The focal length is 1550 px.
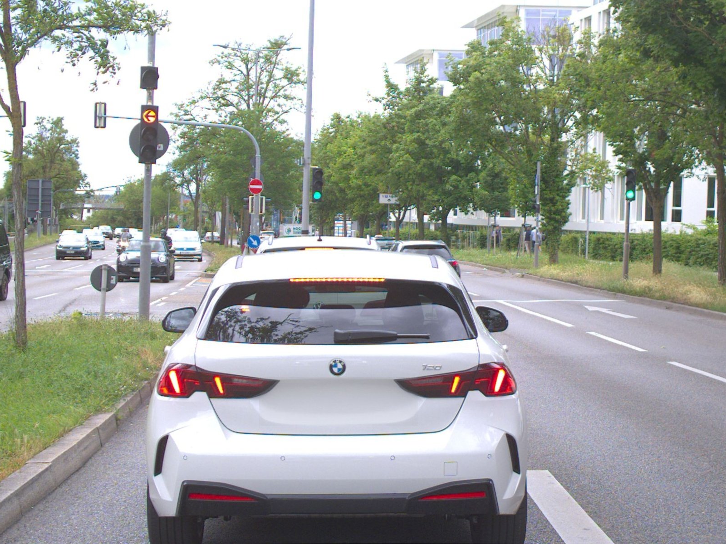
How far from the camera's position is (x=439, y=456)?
6.78 m

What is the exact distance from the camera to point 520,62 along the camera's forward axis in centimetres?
6205

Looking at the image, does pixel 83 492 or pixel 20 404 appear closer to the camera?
pixel 83 492

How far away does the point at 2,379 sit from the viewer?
1405cm

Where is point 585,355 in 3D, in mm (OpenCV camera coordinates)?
(2989, 1114, 20856)

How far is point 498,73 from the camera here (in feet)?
209

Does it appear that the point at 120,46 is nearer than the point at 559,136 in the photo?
Yes

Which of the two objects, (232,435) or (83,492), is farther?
(83,492)

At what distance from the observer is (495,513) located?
6856 millimetres

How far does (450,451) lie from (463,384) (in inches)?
11.7

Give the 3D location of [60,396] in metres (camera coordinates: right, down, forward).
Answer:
(-2.44, 0.99, 12.54)

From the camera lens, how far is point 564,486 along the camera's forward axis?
32.2 feet

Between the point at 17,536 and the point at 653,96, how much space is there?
32.8 meters

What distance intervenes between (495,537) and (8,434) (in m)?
4.43

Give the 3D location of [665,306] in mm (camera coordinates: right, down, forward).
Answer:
(6760, 759, 34720)

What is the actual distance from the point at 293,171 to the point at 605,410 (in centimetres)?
5446

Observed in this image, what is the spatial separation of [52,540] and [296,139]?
5971 centimetres

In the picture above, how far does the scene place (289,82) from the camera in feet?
253

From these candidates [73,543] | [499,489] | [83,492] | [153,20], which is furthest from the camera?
[153,20]

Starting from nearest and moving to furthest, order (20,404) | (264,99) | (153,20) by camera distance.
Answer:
(20,404) < (153,20) < (264,99)

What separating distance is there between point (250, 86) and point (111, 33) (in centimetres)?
6018

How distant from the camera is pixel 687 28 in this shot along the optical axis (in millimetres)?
32791

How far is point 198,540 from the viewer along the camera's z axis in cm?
718
